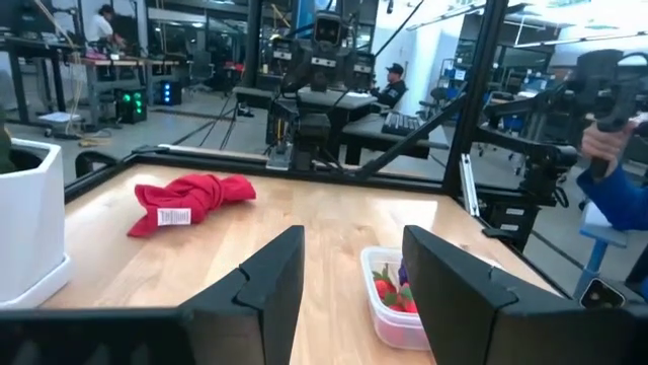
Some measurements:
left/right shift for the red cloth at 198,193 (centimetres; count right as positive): -21
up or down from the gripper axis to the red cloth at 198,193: down
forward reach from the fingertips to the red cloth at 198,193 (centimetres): 37
